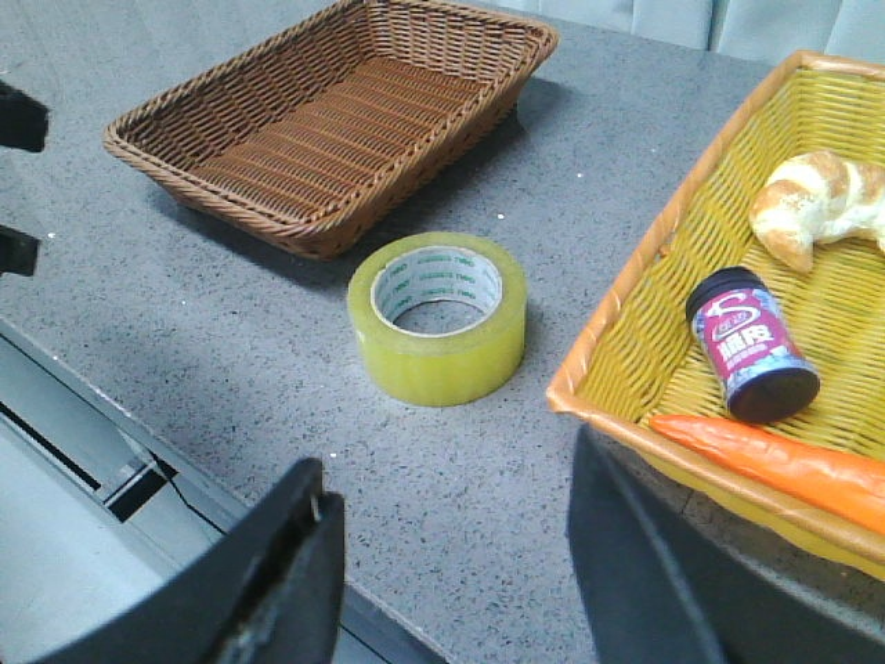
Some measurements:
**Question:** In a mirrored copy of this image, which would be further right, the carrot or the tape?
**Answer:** The tape

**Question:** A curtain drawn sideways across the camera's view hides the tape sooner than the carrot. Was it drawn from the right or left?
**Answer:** Left

